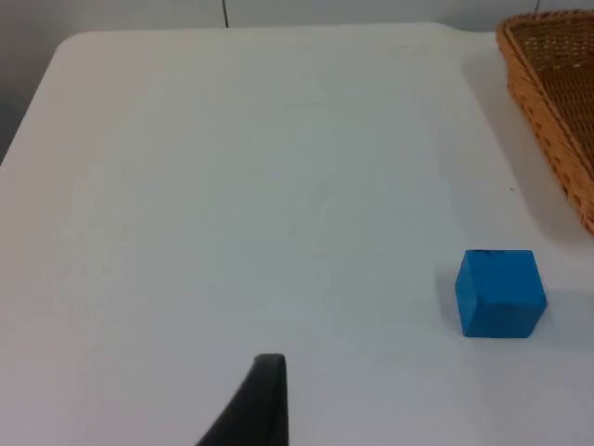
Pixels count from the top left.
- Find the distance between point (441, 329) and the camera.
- Approx. 44.9 centimetres.
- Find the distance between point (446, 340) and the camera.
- Approx. 44.3 centimetres.
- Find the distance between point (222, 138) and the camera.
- Approx. 60.6 centimetres.
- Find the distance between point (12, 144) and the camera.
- Approx. 60.8 centimetres.
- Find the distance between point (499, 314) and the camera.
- Approx. 41.5 centimetres.
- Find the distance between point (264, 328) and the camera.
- Approx. 45.4 centimetres.
